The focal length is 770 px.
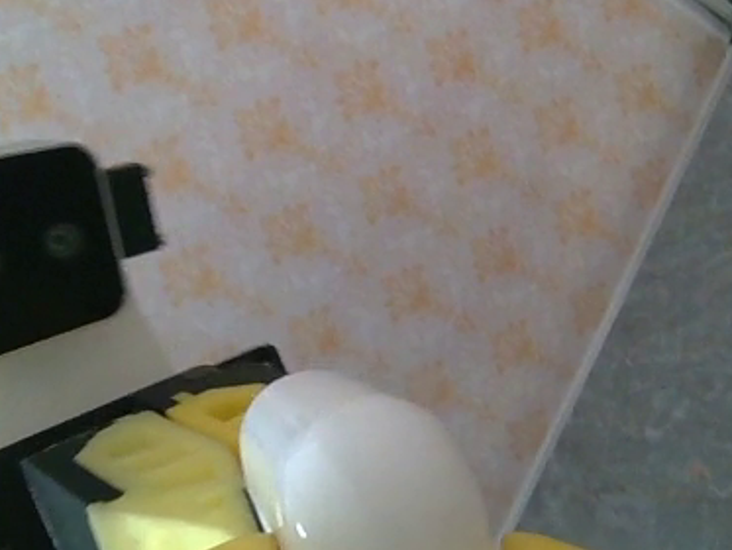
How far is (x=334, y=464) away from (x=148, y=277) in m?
0.618

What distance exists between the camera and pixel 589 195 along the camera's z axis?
2.494ft

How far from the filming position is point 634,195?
0.772 meters

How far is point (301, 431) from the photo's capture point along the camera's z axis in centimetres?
8.3

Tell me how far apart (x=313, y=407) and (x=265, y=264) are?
2.004ft

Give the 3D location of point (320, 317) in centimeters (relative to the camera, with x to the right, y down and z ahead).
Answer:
(-4.1, 3.9, 70.8)

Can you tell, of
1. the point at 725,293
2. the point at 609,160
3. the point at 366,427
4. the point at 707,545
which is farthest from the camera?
the point at 609,160

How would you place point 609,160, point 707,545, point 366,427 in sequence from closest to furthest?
point 366,427 < point 707,545 < point 609,160

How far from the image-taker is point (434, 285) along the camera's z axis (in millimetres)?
732

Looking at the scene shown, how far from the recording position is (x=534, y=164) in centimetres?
74.3

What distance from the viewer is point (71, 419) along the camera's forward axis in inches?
7.08

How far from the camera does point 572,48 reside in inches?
29.15

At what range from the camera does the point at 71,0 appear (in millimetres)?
632

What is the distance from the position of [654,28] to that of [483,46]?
0.611ft

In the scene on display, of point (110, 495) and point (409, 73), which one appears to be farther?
point (409, 73)

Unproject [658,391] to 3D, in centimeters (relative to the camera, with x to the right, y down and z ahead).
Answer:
(22.7, 9.0, 58.2)

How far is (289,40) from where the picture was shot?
67.6cm

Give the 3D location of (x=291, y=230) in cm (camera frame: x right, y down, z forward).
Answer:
(-6.6, -4.0, 69.4)

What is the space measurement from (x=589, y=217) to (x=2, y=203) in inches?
26.50

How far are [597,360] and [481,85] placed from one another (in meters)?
0.277

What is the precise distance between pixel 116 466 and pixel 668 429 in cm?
50.3

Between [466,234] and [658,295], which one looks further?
[466,234]

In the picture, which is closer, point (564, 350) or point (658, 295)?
point (658, 295)
